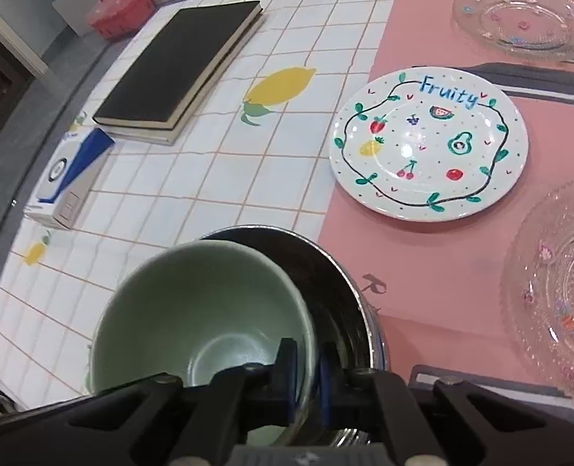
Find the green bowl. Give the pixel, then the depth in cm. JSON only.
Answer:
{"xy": [203, 307], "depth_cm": 17.0}

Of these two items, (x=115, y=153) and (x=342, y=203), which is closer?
(x=342, y=203)

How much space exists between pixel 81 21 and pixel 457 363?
2.396m

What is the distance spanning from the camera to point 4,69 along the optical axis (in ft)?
5.879

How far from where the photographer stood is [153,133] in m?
0.392

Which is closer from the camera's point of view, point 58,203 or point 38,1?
point 58,203

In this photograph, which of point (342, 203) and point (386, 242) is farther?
point (342, 203)

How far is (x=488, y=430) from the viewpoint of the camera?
0.060 meters

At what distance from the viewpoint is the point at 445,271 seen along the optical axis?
23.3 centimetres

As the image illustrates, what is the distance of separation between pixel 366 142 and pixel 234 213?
114 mm

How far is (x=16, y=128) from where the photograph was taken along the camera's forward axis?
1686mm

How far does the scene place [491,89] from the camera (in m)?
0.266

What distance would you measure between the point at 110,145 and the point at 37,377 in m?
0.264

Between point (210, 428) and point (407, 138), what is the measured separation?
0.258 metres

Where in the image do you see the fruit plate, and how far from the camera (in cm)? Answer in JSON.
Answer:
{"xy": [429, 146], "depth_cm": 27.0}

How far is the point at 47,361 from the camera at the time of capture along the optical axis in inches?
12.73

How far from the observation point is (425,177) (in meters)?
0.261

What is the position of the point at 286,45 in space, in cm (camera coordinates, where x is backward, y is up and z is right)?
(-39.8, 19.9, -0.2)

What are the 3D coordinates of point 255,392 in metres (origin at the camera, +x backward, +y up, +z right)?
(-0.093, -0.039, -0.008)
